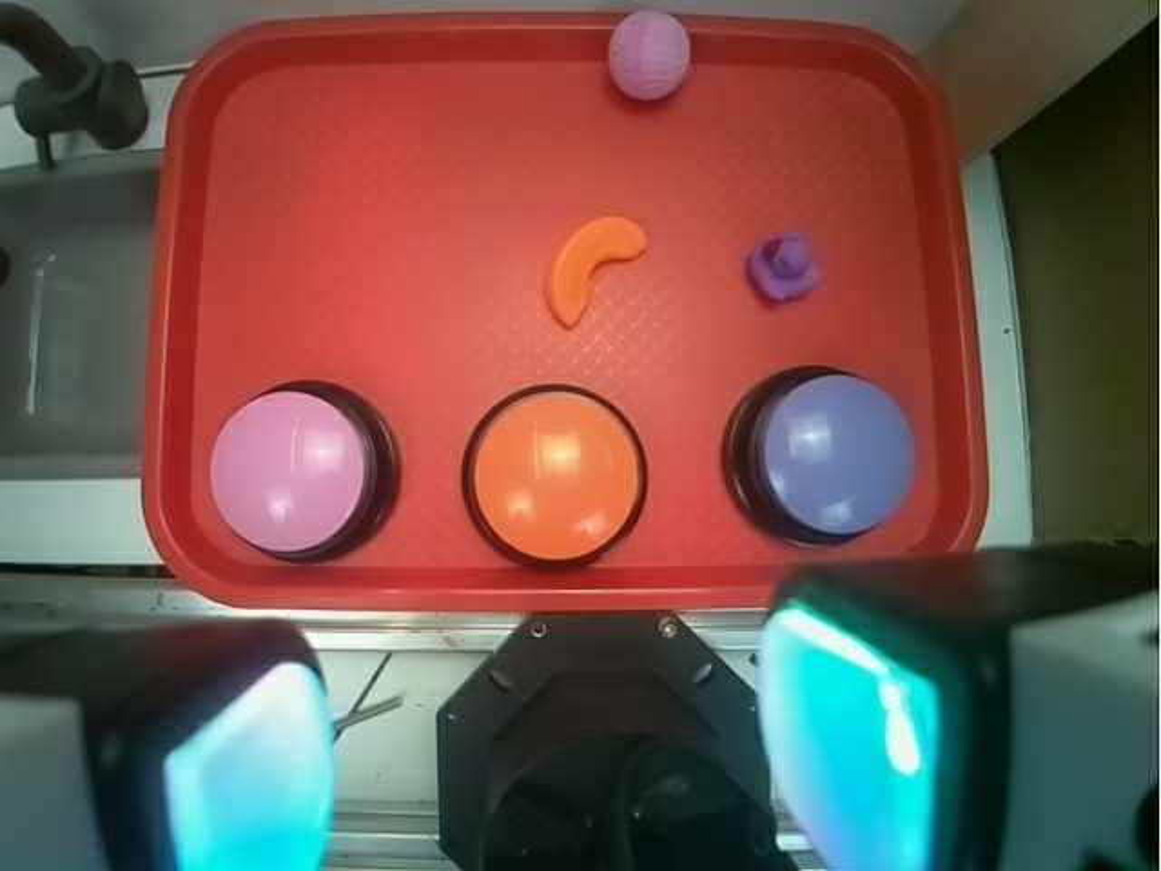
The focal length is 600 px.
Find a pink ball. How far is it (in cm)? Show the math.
Position in the image: (648, 51)
Endpoints: (608, 56), (690, 56)
Size in the image = 690 - 608 = 82 px
True size ≈ 4.1 cm
Depth = focal length × true size / size in the image = 600 × 4.1 / 82 = 30.0 cm
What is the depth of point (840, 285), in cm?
30.1
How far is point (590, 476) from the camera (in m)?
0.253
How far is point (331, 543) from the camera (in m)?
0.264
